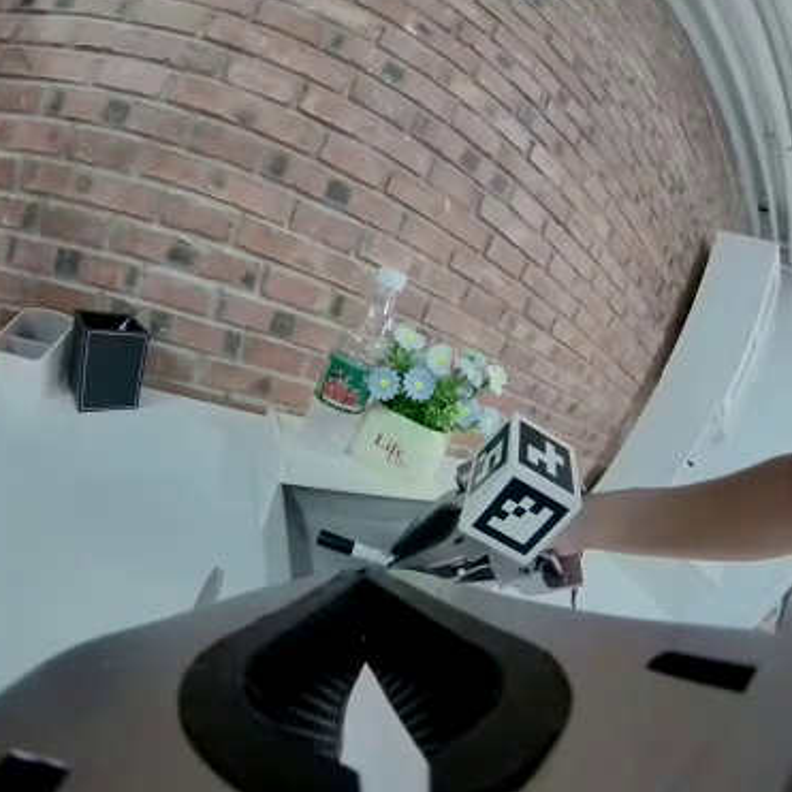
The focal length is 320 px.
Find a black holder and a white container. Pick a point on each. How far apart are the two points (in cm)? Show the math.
Black holder: pixel (107, 355), depth ≈ 35.5 cm
White container: pixel (398, 447), depth ≈ 38.2 cm
Offset in the image plane ≈ 39.0 cm
Depth offset = 38.2 − 35.5 = 2.7 cm
Straight-line distance = √(offset in the image plane² + depth offset²) = √(39.0² + 2.7²) = 39.1 cm
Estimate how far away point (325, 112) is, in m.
0.397
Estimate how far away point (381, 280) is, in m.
0.335
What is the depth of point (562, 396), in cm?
86.8
